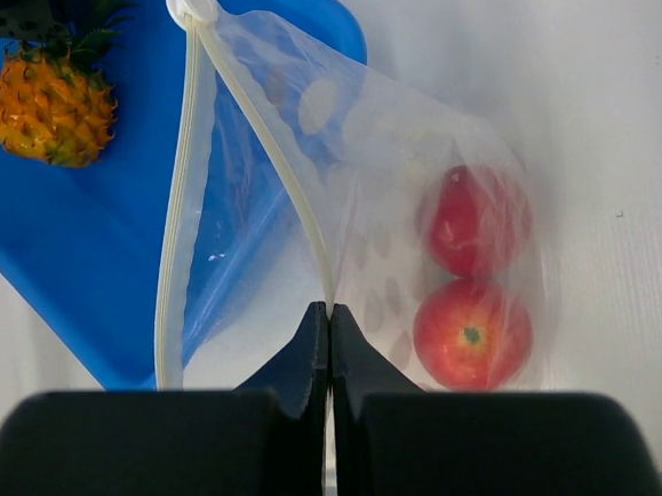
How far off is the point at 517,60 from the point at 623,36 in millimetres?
69

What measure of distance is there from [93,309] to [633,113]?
0.433 metres

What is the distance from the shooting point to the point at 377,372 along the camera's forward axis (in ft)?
0.289

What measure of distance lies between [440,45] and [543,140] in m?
0.110

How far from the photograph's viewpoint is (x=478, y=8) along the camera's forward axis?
343 mm

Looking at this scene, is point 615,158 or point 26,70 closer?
point 615,158

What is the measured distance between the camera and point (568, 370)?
32.8 cm

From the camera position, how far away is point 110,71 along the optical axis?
470 mm

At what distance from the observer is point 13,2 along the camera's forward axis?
316 mm

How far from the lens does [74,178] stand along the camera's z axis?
1.613ft

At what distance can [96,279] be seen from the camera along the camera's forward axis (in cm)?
39.4

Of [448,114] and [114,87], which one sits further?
[114,87]

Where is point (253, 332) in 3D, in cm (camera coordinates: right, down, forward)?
(-7.4, 8.0, 42.5)

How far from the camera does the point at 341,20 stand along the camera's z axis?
253 millimetres

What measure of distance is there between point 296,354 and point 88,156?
0.426 m

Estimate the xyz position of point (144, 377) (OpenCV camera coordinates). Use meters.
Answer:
(-0.136, 0.095, 0.324)

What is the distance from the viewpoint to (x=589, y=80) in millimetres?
318

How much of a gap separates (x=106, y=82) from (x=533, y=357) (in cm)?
45.7

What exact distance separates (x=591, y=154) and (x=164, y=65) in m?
0.392

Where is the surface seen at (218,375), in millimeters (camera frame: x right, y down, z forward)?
(-111, 126, 441)

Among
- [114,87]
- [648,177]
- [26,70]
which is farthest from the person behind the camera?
[114,87]

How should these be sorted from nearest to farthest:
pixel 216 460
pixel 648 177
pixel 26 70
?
pixel 216 460 → pixel 648 177 → pixel 26 70

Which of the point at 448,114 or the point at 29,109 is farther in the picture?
the point at 29,109
